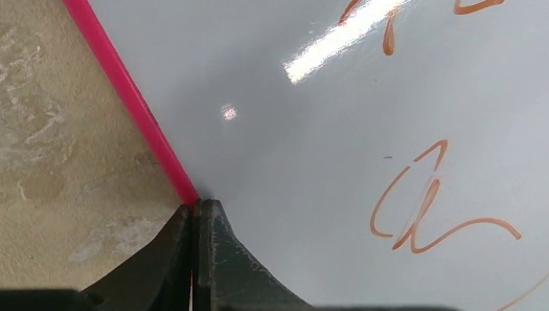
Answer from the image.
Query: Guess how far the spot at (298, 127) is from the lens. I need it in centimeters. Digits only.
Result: 14.3
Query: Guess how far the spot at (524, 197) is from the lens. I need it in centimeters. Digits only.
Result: 18.2
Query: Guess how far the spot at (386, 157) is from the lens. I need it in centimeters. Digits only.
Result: 15.7
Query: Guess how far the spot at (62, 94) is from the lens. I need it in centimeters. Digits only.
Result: 12.1
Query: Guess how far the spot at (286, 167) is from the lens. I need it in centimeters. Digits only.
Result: 14.9
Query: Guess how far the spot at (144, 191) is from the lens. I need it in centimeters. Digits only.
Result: 14.2
